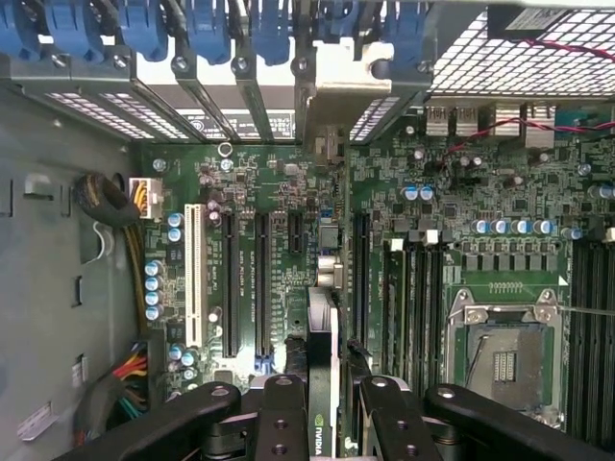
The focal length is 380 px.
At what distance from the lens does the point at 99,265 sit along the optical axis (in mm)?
198

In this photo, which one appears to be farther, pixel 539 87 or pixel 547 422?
pixel 547 422

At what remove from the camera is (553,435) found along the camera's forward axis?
3.17 inches

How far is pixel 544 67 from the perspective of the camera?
0.163m

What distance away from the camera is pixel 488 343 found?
0.242 m

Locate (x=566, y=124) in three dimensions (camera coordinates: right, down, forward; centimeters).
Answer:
(16.2, -6.9, 23.3)

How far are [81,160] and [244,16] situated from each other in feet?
0.369

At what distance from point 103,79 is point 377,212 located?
164mm

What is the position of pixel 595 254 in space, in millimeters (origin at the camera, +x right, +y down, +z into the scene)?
(184, 13, 239)

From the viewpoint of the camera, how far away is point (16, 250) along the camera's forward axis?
0.140 meters

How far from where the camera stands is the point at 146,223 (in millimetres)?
235

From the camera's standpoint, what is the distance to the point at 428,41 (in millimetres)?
127

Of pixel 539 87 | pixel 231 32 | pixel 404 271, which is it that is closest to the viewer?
pixel 231 32

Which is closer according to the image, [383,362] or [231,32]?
[231,32]

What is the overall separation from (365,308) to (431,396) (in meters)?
0.141

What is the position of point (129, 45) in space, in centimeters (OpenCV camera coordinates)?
(-5.5, -5.9, 11.6)

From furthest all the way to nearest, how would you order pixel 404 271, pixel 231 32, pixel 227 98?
pixel 404 271, pixel 227 98, pixel 231 32

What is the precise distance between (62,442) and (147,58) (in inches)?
6.52

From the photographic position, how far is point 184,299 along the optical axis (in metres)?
0.237

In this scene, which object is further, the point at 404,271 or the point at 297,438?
the point at 404,271

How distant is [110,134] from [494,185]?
230mm

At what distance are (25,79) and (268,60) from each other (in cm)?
8.2

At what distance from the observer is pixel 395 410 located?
0.090 m
